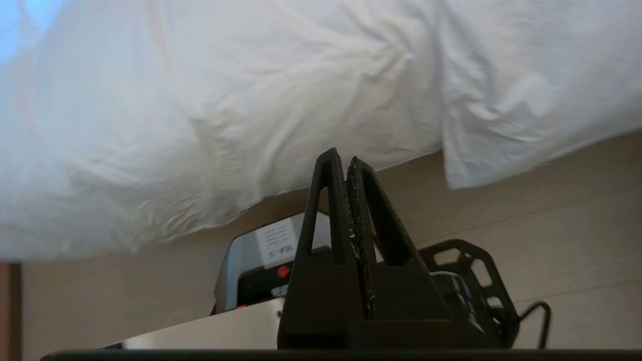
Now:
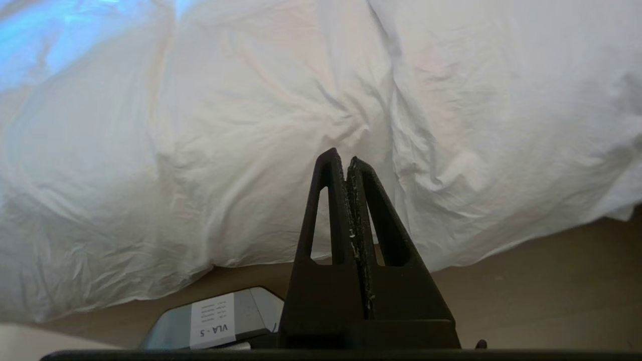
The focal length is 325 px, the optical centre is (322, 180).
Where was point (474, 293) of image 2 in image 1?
[518, 181]
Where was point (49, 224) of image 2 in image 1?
[114, 191]
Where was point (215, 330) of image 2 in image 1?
[282, 250]
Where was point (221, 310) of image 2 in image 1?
[283, 233]
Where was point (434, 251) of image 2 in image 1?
[484, 168]
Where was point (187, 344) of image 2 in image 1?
[261, 263]
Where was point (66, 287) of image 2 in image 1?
[146, 231]
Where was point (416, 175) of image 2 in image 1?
[469, 104]
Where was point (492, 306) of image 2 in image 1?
[536, 191]
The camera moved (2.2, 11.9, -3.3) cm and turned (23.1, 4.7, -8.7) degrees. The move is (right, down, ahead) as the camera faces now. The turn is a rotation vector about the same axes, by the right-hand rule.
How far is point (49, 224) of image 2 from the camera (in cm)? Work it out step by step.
In image 1: (114, 191)
Lens distortion: small
With the camera's turn undone = (114, 191) rotated by (-23.1, -4.7, 8.7) degrees = (44, 296)
Parallax in y = 296 - 224 = 72 px
Pixels from centre = 296 - 180 = 116 px
Depth = (focal length · move down - pixels from centre · move ahead) / parallax = (325 · 11.9 - 116 · (-3.3)) / 72 = (3867.5 - (-382.8)) / 72 = 4250.3 / 72 = 59.0 cm
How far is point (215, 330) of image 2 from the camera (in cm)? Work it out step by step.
In image 1: (282, 250)
Lens distortion: small
With the camera's turn undone = (282, 250) rotated by (-23.1, -4.7, 8.7) degrees = (220, 400)
Parallax in y = 400 - 330 = 70 px
Pixels from centre = 400 - 180 = 220 px
Depth = (focal length · move down - pixels from centre · move ahead) / parallax = (325 · 11.9 - 220 · (-3.3)) / 70 = (3867.5 - (-726)) / 70 = 4593.5 / 70 = 65.6 cm
